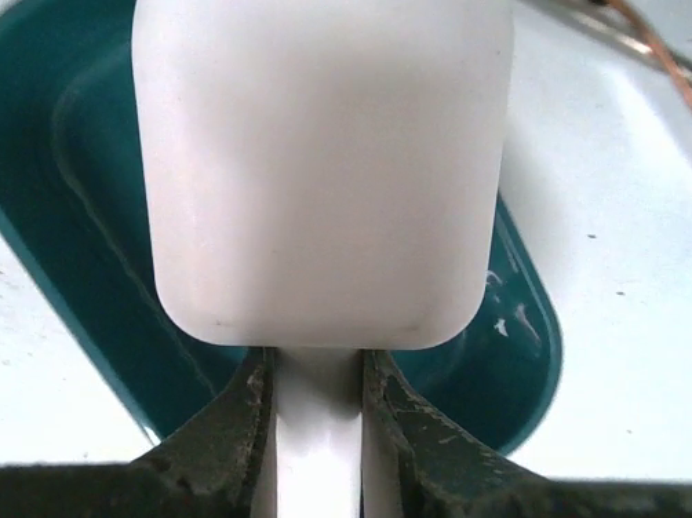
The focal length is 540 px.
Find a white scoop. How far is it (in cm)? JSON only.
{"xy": [321, 77], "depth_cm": 9.6}
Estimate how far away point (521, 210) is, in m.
0.27
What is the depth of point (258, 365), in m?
0.12
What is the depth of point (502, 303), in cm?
23.5
